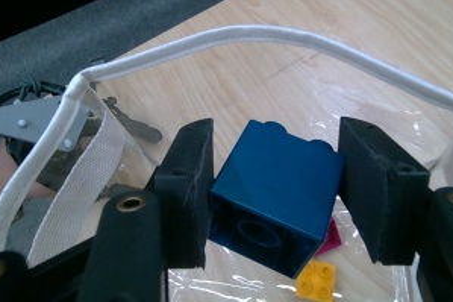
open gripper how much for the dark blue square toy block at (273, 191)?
Close to 3.2 centimeters.
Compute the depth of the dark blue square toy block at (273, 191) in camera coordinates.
Around 9.0 centimeters.
